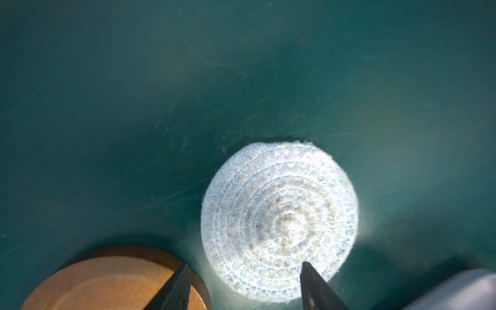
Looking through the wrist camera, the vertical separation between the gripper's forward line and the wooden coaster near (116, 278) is 1cm down.
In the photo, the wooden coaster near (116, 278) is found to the left of the gripper.
